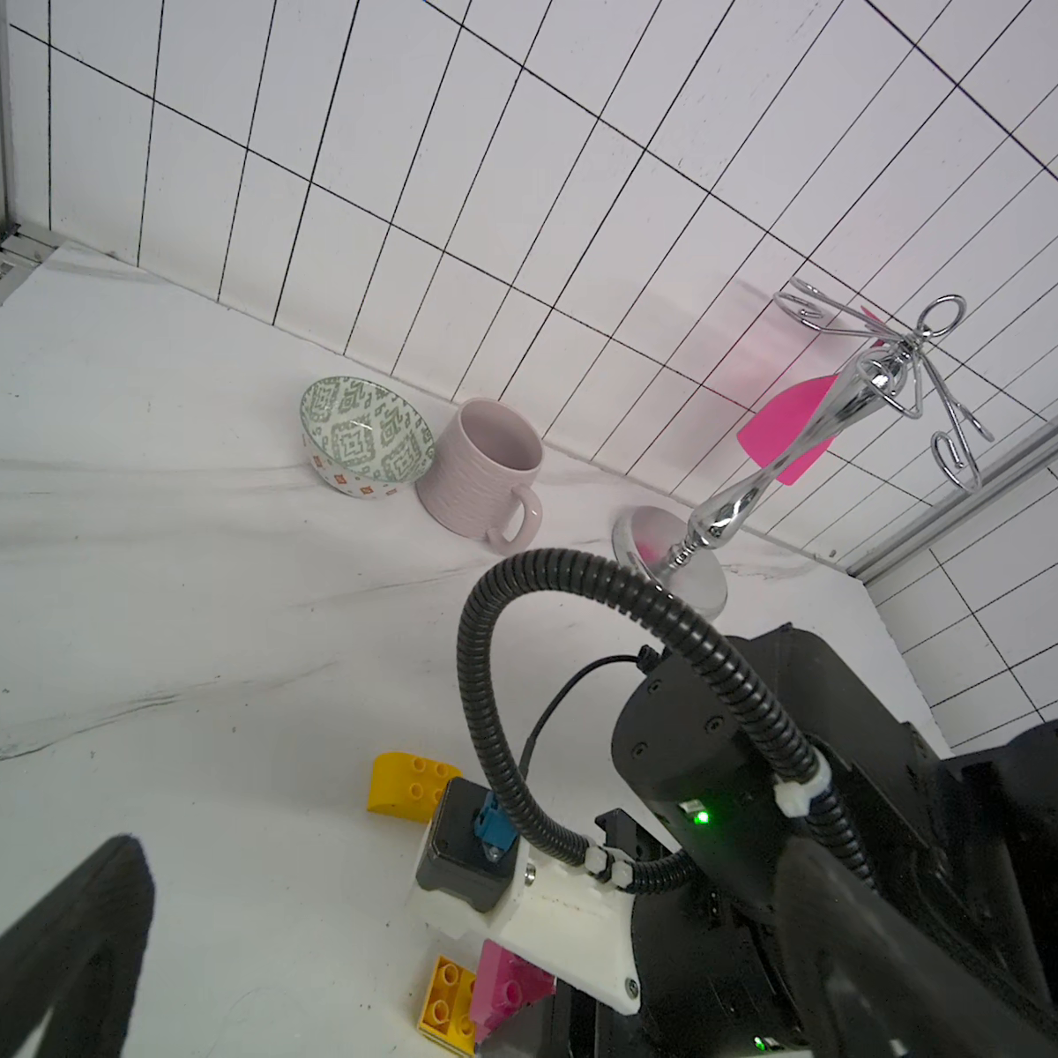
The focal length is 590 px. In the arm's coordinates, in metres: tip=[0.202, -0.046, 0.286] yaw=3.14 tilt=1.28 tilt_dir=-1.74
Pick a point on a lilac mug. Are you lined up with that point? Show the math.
Lilac mug: pixel (476, 482)
Spot straight below the gripper: (181, 1050)
Error right in the picture: about 0.118 m
Error up in the picture: about 0.351 m
Picture right, in the arm's axes = (cos(yaw), sin(yaw)) = (cos(3.14), sin(3.14)) = (-1.000, 0.002)
Picture up, in the arm's axes = (-sin(yaw), cos(yaw)) = (-0.002, -1.000)
Move = error right * picture right + error up * picture up = 0.118 * (-1.000, 0.002) + 0.351 * (-0.002, -1.000) = (-0.119, -0.351) m
Goal = tip + move = (0.202, -0.046) + (-0.119, -0.351) = (0.083, -0.397) m
Distance to move = sqrt((-0.119)^2 + (-0.351)^2) = 0.371 m
Lined up (within 0.02 m)? 0.371 >= 0.02, so no
